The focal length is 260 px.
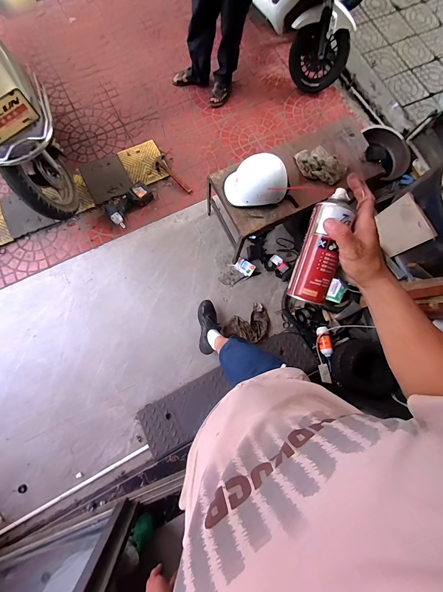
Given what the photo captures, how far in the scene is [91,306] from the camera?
1.479 metres

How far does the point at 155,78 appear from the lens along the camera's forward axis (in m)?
1.835

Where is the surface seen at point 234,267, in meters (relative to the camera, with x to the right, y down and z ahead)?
(0.074, -0.167, 1.542)

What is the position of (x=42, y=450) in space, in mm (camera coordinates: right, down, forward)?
(-912, 785, 1351)

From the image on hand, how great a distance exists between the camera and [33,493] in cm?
130.4

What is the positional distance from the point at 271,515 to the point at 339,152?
1.525m

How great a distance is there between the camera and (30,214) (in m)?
1.545

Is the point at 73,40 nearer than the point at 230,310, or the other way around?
the point at 230,310

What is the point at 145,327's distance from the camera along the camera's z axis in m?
1.475

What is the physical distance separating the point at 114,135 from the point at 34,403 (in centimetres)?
166.8

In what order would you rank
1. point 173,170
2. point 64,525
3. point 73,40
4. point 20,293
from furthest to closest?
point 73,40, point 173,170, point 20,293, point 64,525

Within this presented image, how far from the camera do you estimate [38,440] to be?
4.464 feet

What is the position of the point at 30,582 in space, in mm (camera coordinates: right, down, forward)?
(-895, 1337, 1239)

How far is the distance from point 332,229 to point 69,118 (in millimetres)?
2073

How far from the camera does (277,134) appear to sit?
1.750 metres

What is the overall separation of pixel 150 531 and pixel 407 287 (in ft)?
5.658

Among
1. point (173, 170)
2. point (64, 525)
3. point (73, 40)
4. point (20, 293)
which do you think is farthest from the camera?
point (73, 40)

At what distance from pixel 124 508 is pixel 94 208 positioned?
1.571 meters

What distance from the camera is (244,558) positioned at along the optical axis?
8.04 inches

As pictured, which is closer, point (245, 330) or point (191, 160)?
point (245, 330)

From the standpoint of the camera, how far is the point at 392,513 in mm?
185

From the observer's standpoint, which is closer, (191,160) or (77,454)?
(77,454)

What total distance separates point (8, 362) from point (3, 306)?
300 mm
